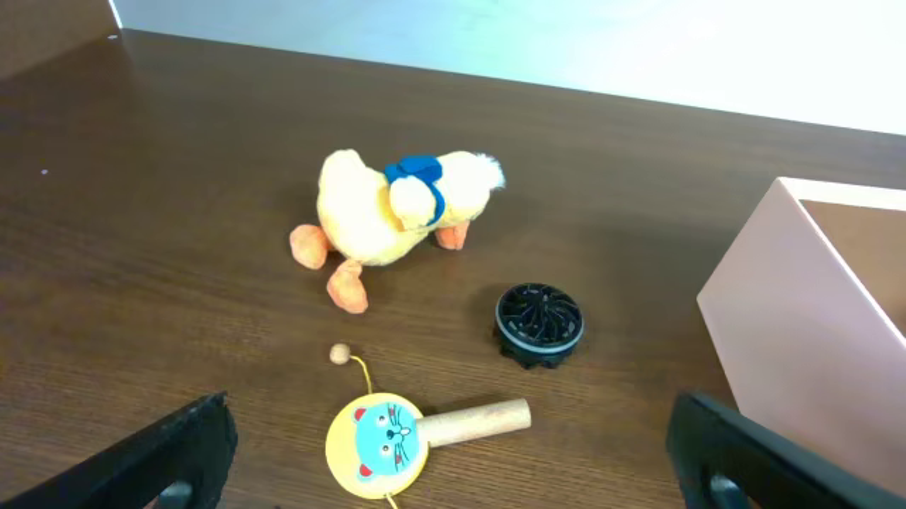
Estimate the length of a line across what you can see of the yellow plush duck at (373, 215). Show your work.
Real size ~ 13.7 cm
Opposite edges: (300, 263), (469, 153)
Size in pixels = sqrt((469 - 300)**2 + (263 - 153)**2) = 202 px
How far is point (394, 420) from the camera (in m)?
0.23
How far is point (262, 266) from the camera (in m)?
0.32
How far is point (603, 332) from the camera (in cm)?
29.4
